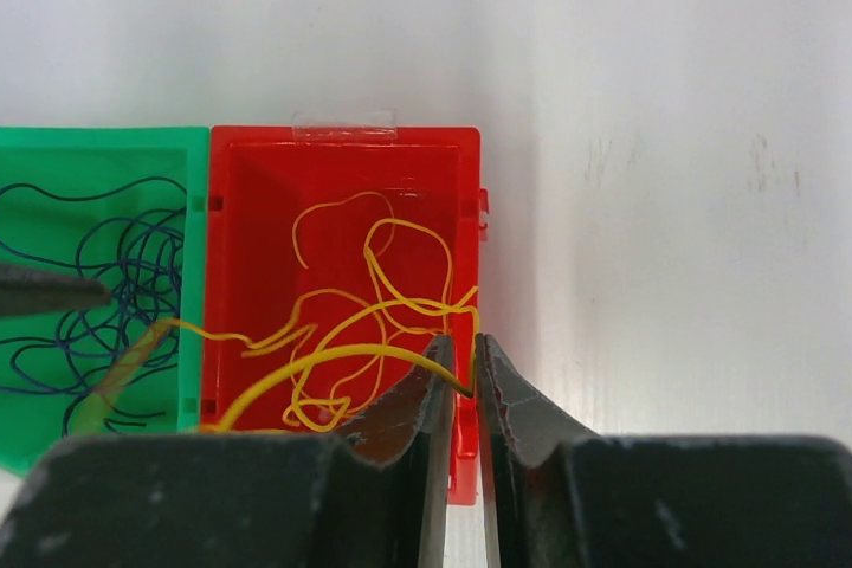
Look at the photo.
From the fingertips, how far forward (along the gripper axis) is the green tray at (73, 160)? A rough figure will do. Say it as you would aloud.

twelve centimetres

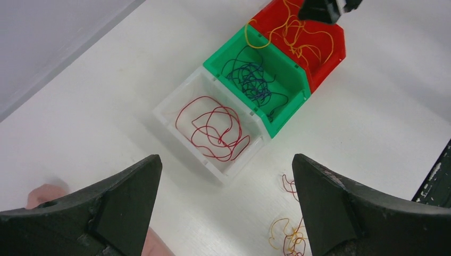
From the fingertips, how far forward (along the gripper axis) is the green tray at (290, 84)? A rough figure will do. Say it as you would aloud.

twenty-seven centimetres

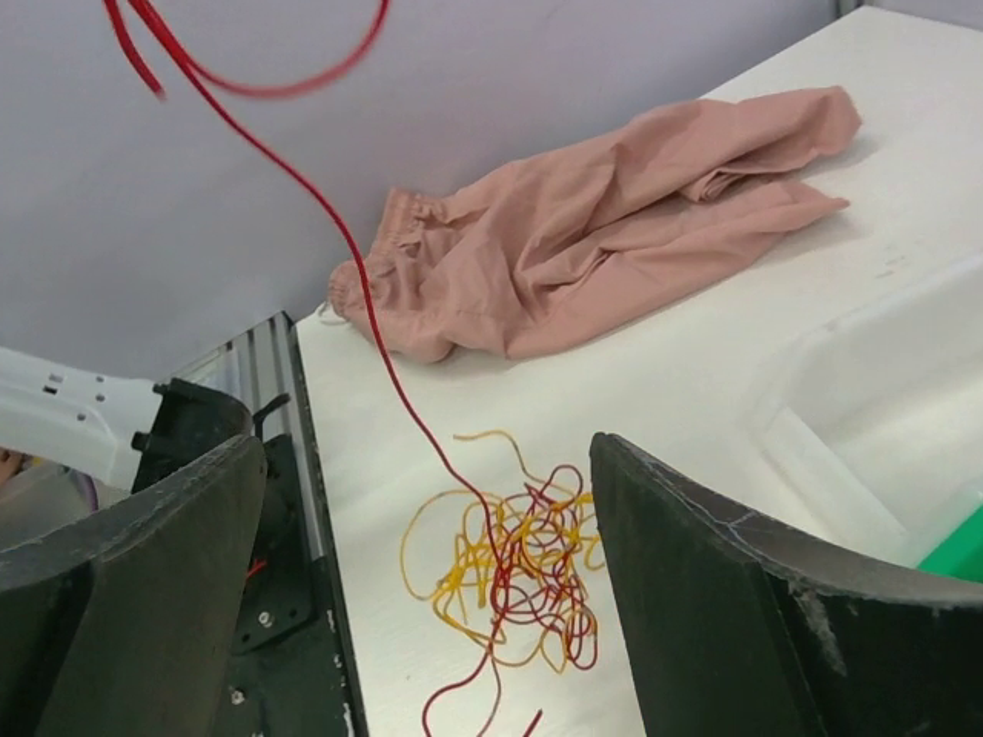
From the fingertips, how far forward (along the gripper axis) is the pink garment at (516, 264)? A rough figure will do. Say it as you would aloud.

thirty-five centimetres

